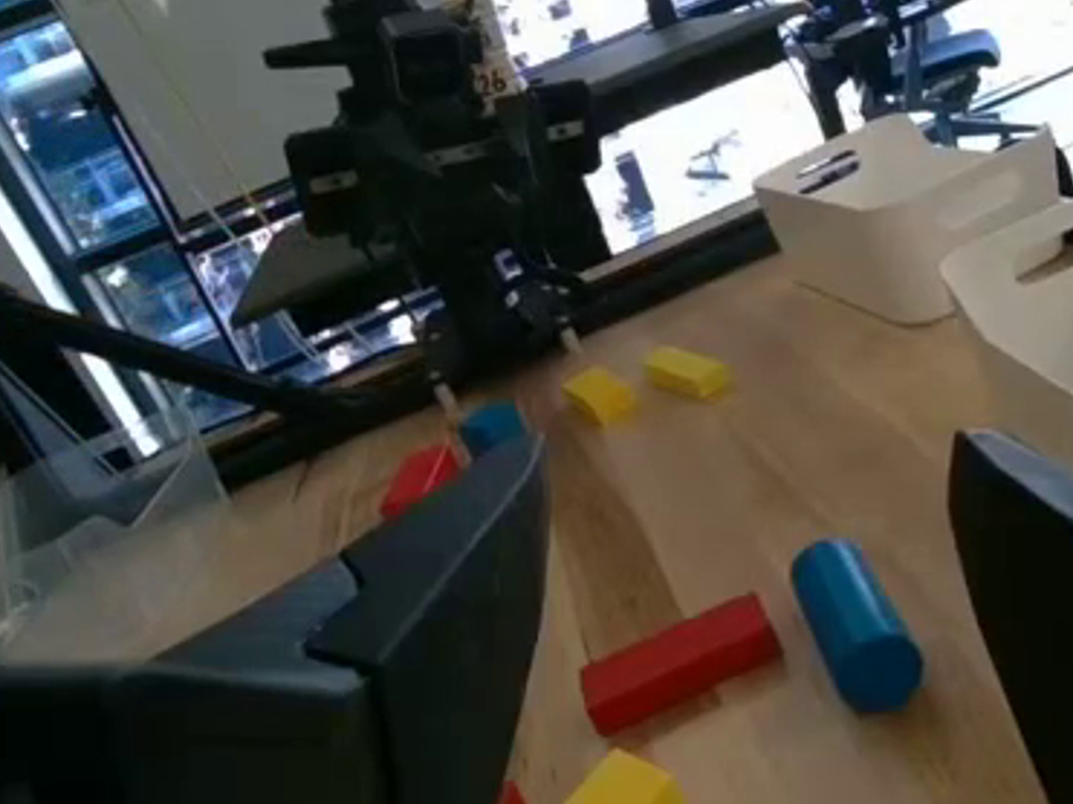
Q: Would the left arm have the shorter reach to the blue cylinder at (869, 652), if arms stood at the photo's left and right edges?
A: no
Q: Pushing the blue cylinder at (869, 652) in a straight line until it touches the red bar at (657, 672): which way does the blue cylinder at (869, 652) travel in the camera's view, left or right?
A: left
Q: Using a depth slice that isolates whichever of the yellow block at (684, 368) and the blue cylinder at (869, 652) is nearer, would the slice contain the blue cylinder at (869, 652)?
A: yes
Q: In top-left-origin pixel coordinates, would checking whether the y of the red bar at (657, 672) is below the y of the yellow block at (684, 368) numerically return true?
A: no
